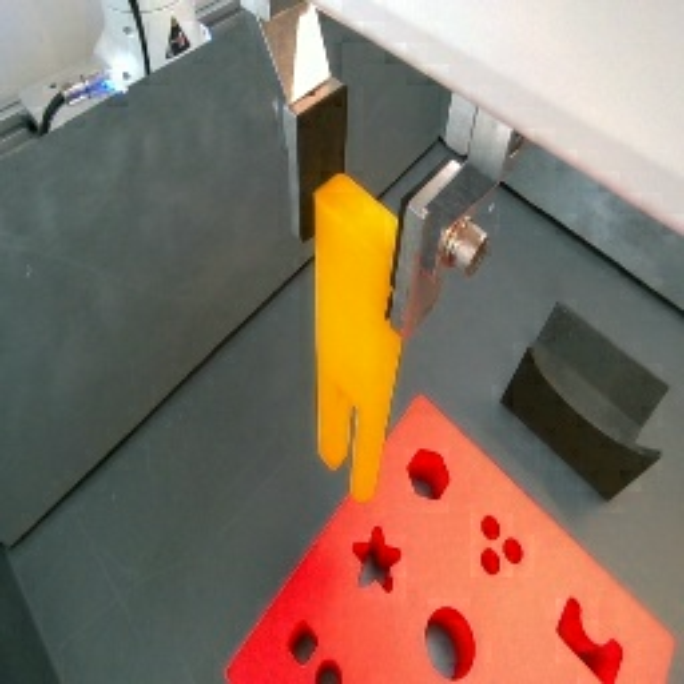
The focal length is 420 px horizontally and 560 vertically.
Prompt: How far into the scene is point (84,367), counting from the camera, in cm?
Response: about 38.2 centimetres

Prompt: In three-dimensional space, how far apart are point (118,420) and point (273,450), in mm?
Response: about 151 millimetres

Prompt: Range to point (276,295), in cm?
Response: about 49.8 centimetres

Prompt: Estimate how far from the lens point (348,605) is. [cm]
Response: about 30.6 centimetres

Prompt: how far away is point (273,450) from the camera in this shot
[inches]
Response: about 16.2 inches

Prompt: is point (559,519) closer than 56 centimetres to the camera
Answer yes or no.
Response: yes

